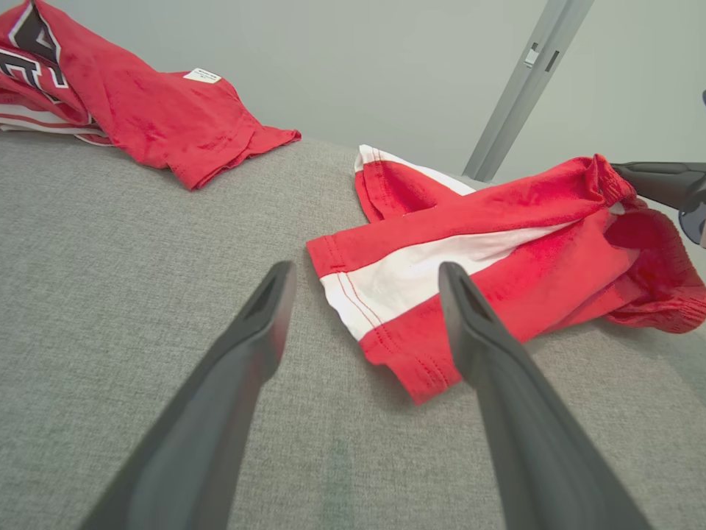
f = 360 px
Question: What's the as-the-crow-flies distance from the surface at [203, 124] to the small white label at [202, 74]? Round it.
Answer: About 10 centimetres apart.

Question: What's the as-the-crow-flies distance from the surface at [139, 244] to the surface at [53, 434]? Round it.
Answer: About 11 centimetres apart.

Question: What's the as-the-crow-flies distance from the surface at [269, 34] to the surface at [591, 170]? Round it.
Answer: About 54 centimetres apart.

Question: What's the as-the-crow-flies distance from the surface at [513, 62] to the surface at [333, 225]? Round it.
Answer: About 55 centimetres apart.

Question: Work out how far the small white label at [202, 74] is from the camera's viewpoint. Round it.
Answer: 35 centimetres, roughly.

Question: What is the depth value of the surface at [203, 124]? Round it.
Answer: Close to 29 centimetres.

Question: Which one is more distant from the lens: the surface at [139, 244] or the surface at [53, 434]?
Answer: I think the surface at [139, 244].

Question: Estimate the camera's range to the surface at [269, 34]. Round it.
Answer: Close to 58 centimetres.

